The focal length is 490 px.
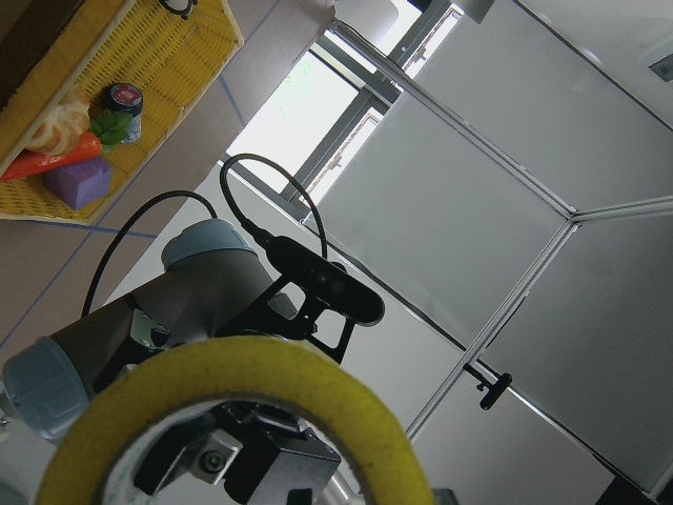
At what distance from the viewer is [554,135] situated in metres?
2.784

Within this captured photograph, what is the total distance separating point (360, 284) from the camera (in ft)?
1.025

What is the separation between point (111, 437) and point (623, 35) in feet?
9.781

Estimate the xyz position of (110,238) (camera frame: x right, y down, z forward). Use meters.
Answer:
(-0.498, -0.036, 1.078)

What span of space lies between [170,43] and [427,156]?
2158mm

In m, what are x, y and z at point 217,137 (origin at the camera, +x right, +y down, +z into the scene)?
(-0.302, -0.297, 1.235)

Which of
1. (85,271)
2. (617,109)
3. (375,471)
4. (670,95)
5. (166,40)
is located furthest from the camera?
(617,109)

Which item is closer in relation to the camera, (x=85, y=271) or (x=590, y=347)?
(x=85, y=271)

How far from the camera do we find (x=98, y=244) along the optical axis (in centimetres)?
104.4

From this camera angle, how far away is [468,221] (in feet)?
9.027

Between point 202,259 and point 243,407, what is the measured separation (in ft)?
0.701

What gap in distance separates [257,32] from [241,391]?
1.017 m

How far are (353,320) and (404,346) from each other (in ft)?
8.140

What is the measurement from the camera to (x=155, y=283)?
402mm

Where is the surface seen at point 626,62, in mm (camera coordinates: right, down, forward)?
(1547, -1026, 2596)

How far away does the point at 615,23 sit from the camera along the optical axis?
2.410 metres

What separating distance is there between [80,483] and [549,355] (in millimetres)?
3007

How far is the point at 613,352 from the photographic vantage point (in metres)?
2.806

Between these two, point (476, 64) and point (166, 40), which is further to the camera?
point (476, 64)

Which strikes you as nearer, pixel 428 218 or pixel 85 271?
pixel 85 271

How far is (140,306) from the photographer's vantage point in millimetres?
387

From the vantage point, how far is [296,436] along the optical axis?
230 mm

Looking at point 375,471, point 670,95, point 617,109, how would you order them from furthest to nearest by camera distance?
point 617,109 > point 670,95 > point 375,471
